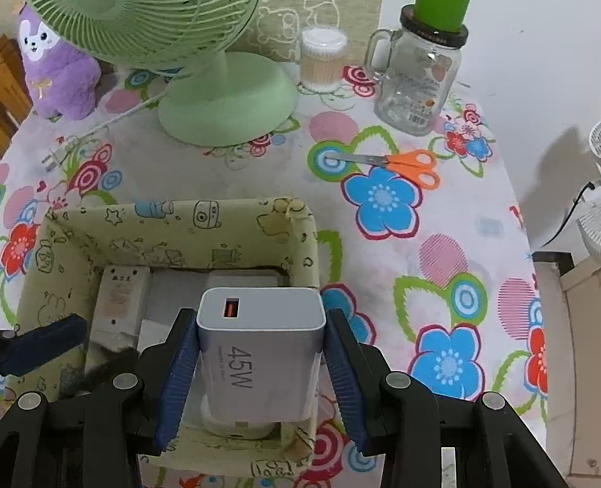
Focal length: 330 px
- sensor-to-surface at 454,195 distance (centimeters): 32.9
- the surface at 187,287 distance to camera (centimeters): 26.7
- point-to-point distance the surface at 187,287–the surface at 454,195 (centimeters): 28.6
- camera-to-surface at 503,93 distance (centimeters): 44.6
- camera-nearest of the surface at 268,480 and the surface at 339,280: surface at 268,480
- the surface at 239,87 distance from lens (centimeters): 35.6
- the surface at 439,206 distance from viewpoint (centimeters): 32.2
